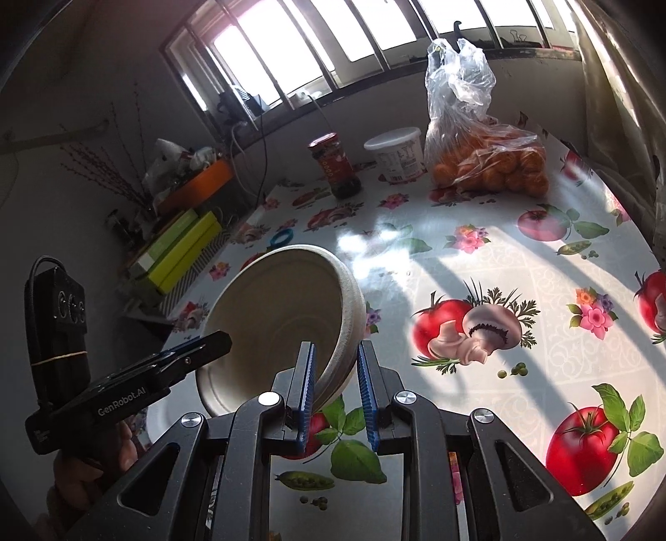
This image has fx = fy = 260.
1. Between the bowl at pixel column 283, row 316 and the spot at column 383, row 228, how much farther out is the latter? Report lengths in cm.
16.8 centimeters.
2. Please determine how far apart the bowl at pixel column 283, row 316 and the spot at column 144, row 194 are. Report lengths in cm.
98.9 centimeters.
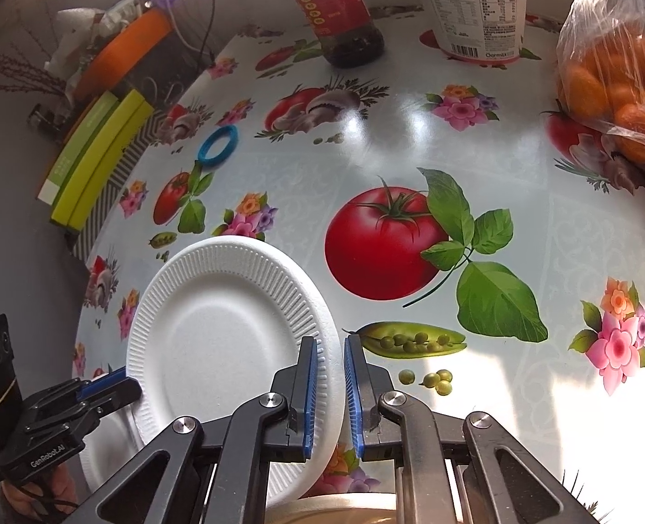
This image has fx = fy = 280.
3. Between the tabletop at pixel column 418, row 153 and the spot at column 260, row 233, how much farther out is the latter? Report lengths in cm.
2.9 centimeters.
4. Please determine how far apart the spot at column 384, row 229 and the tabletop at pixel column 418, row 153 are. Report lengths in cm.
5.7 centimeters.
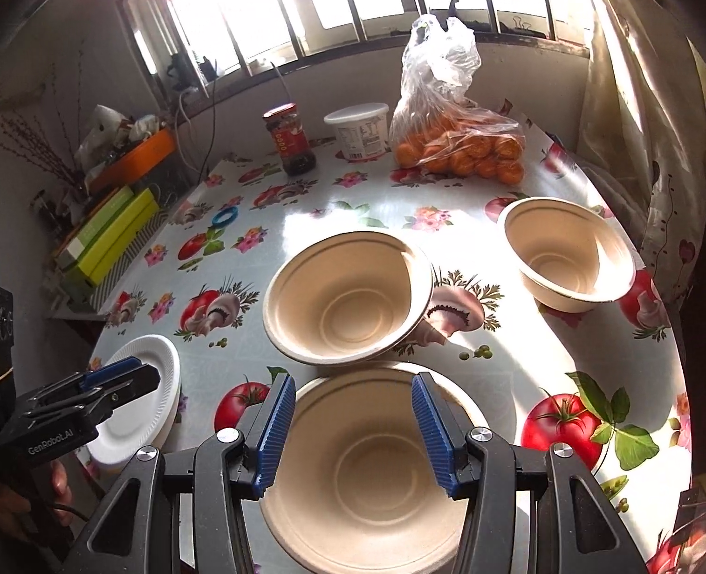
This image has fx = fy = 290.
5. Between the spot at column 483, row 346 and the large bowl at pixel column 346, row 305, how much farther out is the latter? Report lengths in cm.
5.5 centimeters.
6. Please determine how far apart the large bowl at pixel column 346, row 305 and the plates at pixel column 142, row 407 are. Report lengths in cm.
26.2 centimeters.
